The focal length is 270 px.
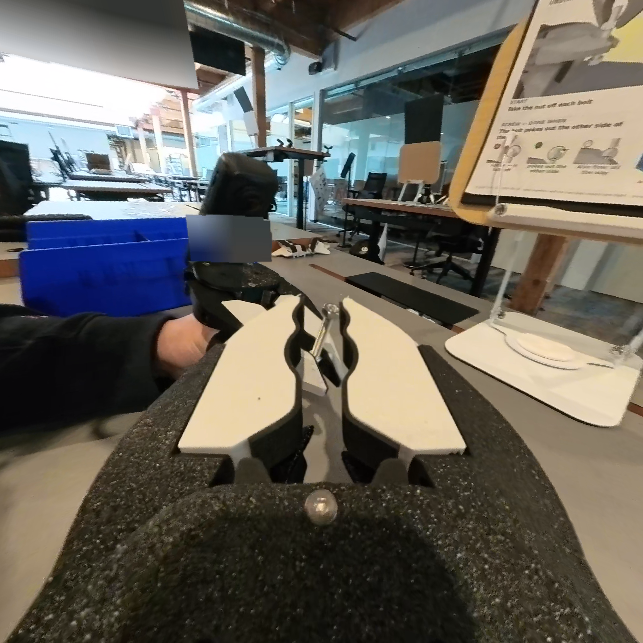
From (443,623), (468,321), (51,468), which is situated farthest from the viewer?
(468,321)

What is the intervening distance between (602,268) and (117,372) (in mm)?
3922

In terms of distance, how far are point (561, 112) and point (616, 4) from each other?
0.092m

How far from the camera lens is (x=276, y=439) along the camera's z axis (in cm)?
6.8

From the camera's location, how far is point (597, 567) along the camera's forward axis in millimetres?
151

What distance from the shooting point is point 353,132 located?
4.836 meters

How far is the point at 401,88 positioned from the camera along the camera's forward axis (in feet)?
13.207

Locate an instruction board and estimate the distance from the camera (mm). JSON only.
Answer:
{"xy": [574, 104], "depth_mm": 282}

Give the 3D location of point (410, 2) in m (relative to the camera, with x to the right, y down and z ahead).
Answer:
(1.159, -4.148, 3.504)

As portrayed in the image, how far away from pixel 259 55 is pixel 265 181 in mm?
5867

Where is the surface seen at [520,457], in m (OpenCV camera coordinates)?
(0.045, 0.030, 0.060)

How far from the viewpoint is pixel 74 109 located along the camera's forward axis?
15.335 feet

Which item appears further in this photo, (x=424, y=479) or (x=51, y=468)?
(x=51, y=468)

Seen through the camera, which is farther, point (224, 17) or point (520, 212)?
point (224, 17)

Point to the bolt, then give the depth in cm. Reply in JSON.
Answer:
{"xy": [323, 334], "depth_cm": 16.1}

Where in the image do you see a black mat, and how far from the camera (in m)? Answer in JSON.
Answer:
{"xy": [410, 295], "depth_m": 0.515}

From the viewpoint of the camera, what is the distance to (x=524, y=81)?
309 millimetres

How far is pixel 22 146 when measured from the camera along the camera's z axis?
2203 millimetres

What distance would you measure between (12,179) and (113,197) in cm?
152.8

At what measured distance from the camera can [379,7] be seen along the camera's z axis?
3622mm
